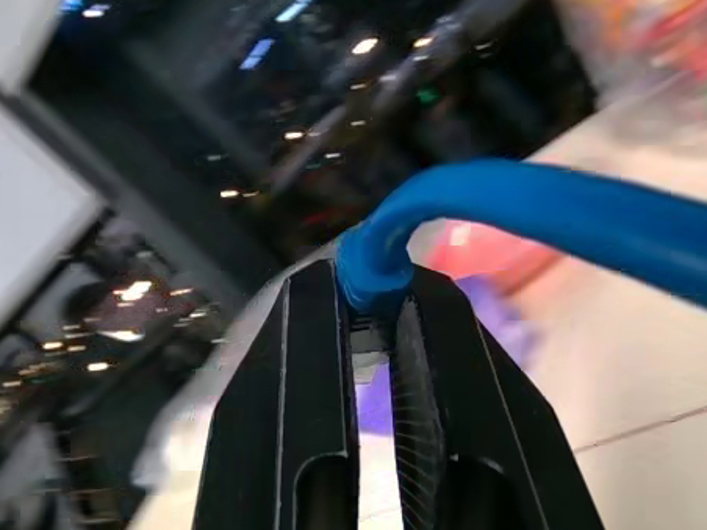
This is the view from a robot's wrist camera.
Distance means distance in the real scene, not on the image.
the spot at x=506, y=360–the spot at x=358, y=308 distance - 20 mm
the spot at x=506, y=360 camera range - 73 mm
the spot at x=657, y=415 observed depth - 289 mm
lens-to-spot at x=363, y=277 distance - 81 mm
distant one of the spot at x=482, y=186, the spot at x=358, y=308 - The spot at x=358, y=308
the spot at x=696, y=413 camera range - 274 mm
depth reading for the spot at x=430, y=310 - 78 mm
